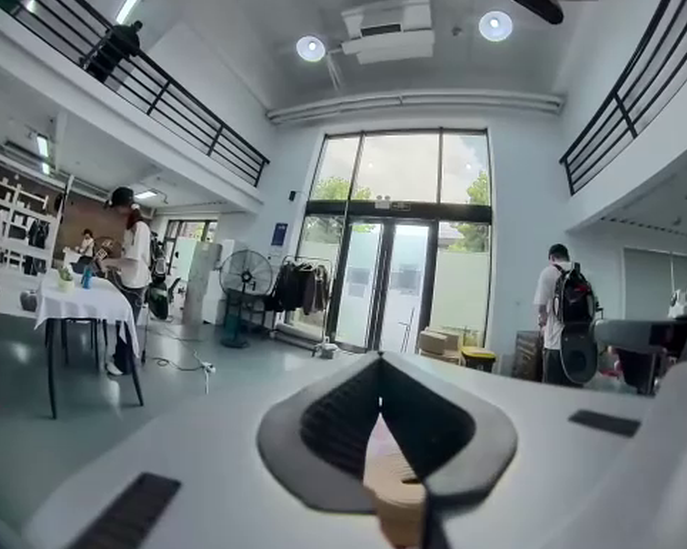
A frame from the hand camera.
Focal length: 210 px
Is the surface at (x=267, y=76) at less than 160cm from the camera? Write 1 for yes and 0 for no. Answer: 0
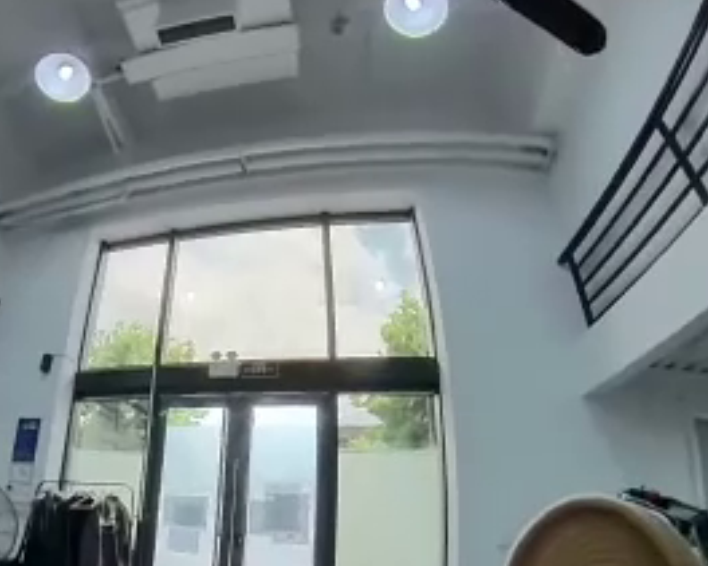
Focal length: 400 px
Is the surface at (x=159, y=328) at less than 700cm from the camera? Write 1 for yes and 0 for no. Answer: 1
